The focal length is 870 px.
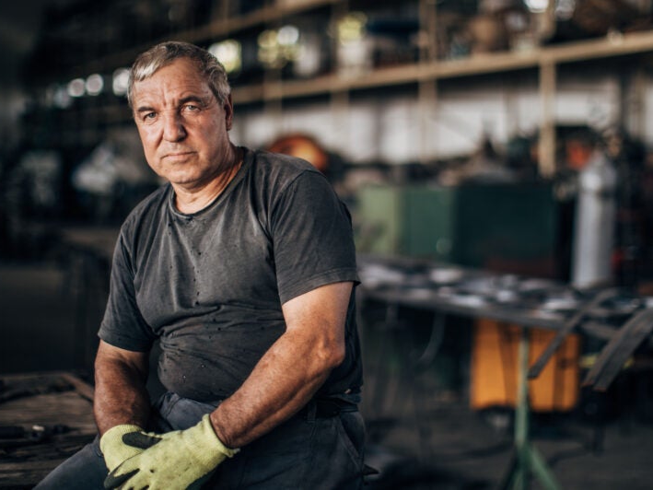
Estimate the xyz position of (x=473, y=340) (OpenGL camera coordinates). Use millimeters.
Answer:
(992, -642, -5833)

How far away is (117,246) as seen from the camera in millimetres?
2458

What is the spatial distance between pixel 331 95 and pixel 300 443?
11.4 metres

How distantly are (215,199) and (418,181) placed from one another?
554 cm

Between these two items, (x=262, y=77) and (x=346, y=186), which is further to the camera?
(x=262, y=77)

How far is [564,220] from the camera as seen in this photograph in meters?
6.57

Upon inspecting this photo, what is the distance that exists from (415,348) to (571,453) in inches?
65.5

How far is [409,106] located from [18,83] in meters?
16.1

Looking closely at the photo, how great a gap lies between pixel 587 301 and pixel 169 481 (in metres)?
2.31

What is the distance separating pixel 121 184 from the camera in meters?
11.0

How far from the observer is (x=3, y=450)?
7.22 feet

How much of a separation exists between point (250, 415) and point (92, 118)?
75.2 feet

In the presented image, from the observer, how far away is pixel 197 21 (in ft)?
53.2

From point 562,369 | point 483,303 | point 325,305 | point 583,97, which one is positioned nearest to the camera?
point 325,305

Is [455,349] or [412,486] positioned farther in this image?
[455,349]

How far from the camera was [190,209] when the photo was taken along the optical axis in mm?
2308

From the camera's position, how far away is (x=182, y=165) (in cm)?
223

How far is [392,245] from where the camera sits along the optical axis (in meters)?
7.01

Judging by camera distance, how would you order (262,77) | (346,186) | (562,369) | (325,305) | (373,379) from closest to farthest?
1. (325,305)
2. (562,369)
3. (373,379)
4. (346,186)
5. (262,77)

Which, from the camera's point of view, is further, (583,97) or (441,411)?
(583,97)

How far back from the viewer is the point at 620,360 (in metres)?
2.62

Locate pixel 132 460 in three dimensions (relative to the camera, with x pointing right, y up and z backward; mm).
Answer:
(-428, -477, -1950)

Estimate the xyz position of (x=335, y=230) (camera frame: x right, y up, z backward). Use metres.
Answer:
(0.02, 0.03, -2.08)
